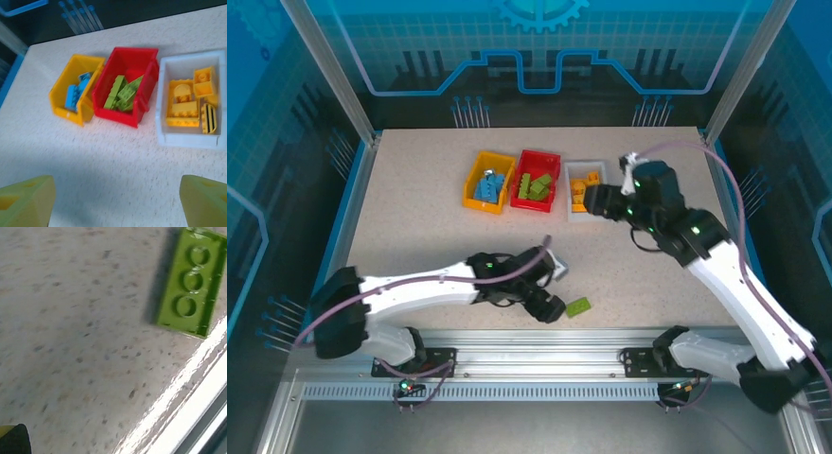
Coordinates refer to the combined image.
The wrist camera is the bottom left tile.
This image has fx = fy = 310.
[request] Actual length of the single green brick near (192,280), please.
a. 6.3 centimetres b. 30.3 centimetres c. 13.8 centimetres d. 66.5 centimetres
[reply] a
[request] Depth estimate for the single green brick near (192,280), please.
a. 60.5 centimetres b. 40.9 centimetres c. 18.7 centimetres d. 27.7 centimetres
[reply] c
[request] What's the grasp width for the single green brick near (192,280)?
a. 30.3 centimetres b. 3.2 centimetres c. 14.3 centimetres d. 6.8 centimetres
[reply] b
